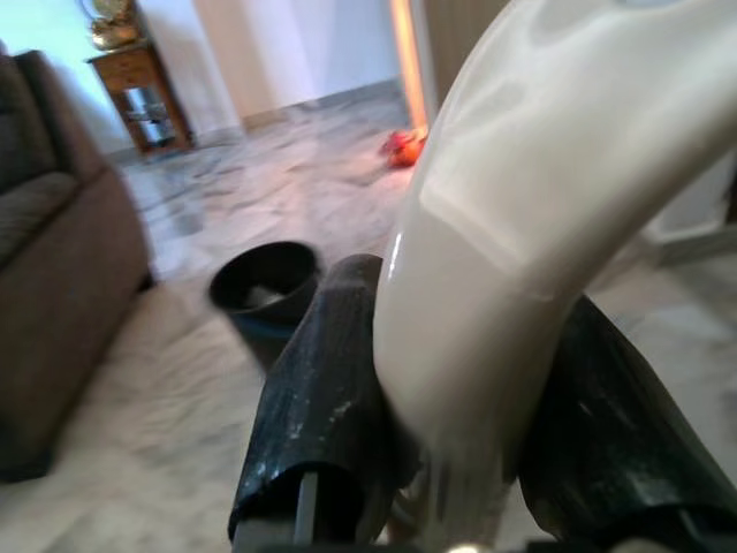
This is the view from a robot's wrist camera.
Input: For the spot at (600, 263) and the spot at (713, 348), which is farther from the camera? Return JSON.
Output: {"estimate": "spot at (713, 348)"}
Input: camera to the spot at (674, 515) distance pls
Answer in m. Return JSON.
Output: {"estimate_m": 0.071}
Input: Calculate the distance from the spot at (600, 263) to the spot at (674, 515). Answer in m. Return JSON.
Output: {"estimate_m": 0.040}
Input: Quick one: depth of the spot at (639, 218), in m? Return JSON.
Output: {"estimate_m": 0.067}
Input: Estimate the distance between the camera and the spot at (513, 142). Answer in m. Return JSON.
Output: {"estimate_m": 0.070}
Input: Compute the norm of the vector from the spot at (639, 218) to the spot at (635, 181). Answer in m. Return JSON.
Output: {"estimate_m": 0.008}
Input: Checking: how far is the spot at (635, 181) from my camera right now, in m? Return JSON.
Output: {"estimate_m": 0.062}
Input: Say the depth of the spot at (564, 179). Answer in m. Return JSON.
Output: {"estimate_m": 0.066}
